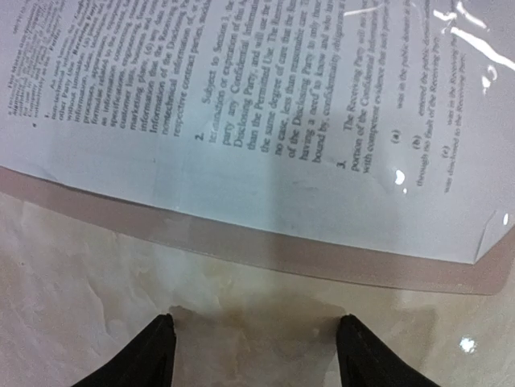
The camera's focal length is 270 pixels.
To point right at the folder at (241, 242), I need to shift 0.5 centimeters to the left and 3.1 centimeters up.
